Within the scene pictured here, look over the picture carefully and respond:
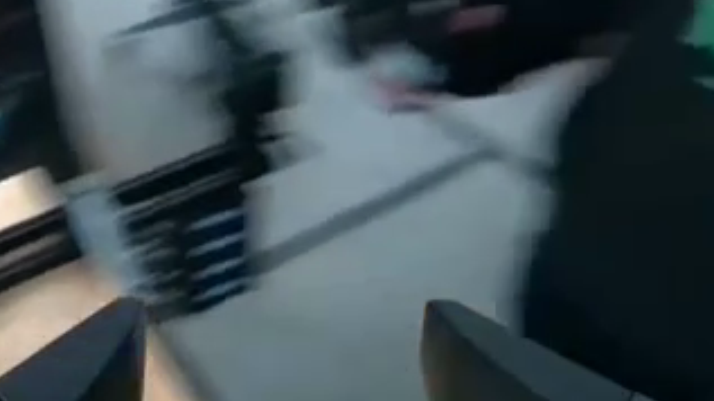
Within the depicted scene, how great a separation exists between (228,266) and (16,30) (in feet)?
1.400

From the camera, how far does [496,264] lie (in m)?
2.205

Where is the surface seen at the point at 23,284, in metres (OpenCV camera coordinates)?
(-0.374, 0.095, 0.769)

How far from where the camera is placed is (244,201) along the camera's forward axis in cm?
93.0

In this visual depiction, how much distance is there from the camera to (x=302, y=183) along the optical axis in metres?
2.420

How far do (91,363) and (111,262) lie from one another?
0.721m

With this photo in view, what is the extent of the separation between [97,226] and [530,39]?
0.481m

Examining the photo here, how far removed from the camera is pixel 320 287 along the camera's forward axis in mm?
2081

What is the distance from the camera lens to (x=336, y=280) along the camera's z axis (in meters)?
2.101

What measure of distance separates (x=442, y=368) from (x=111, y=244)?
70.9cm

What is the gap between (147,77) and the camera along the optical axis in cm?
266.6

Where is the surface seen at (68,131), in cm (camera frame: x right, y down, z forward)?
(-28.9, -6.9, 69.6)

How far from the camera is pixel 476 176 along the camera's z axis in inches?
99.51

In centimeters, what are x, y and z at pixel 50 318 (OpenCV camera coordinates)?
(-32.7, 12.7, 73.7)

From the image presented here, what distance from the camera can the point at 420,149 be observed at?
8.585ft

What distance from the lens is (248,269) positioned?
3.151 feet
